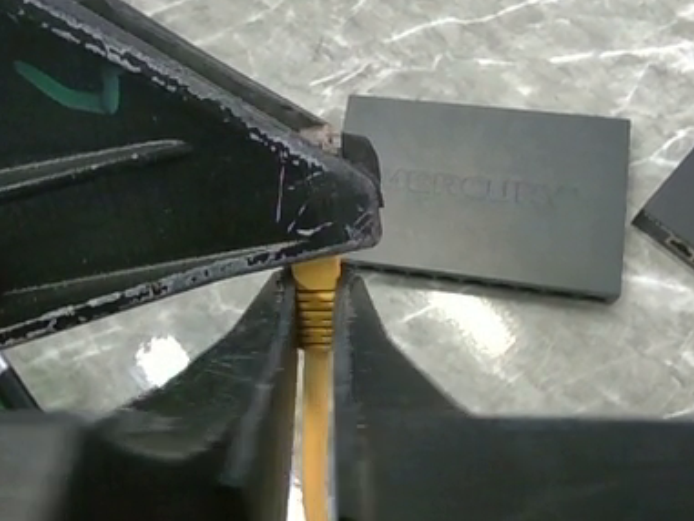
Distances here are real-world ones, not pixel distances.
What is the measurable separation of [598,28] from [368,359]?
0.395 metres

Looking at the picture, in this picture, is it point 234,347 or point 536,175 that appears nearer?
point 234,347

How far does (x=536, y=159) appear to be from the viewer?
1.277ft

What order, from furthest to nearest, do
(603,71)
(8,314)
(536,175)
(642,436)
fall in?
(603,71) > (536,175) > (8,314) > (642,436)

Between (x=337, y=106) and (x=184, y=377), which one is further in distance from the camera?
(x=337, y=106)

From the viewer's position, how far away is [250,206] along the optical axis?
0.408ft

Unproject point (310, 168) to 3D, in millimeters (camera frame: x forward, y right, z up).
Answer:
(123, -6, 16)

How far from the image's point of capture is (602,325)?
1.269ft

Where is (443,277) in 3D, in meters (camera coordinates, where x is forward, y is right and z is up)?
(0.394, 0.053, -0.009)

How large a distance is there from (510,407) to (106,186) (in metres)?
0.306

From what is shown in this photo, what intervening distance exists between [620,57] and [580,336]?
0.561 ft

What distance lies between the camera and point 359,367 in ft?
0.319

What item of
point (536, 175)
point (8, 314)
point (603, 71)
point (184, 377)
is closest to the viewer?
point (184, 377)

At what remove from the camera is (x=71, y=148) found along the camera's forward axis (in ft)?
0.386

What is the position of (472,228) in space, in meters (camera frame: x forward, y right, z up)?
(0.386, 0.067, 0.018)

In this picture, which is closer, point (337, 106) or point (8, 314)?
point (8, 314)

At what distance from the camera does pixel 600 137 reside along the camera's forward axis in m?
0.386

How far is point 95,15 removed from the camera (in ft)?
0.362

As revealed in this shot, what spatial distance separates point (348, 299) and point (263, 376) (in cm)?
2.9

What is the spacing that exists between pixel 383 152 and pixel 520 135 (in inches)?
3.00

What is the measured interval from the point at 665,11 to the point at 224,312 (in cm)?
32.2

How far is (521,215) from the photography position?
15.09 inches

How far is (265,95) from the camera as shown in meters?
0.129
